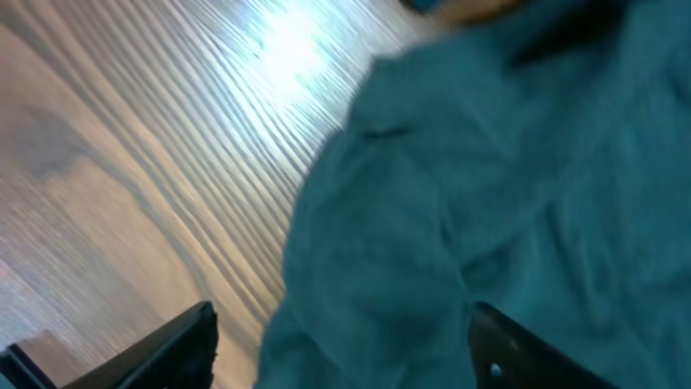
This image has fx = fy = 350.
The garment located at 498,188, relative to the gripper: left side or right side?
right
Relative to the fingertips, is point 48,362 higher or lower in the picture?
lower
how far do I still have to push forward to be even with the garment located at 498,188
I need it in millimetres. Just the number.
141
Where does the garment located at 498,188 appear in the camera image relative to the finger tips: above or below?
above
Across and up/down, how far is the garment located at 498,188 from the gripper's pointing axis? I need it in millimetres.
right: 102, then down: 26
